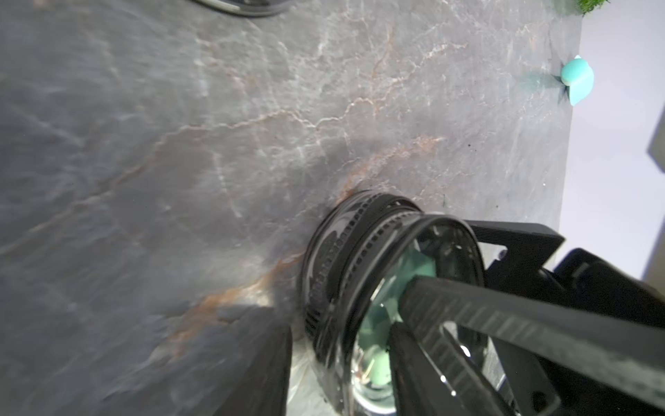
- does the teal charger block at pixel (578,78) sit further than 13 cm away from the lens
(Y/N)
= Y
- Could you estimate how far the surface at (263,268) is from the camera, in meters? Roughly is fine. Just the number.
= 0.09
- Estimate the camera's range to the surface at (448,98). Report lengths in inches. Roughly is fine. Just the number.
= 6
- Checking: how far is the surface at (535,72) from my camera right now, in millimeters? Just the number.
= 280
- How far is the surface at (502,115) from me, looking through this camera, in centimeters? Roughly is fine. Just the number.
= 23
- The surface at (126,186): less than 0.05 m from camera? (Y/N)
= N
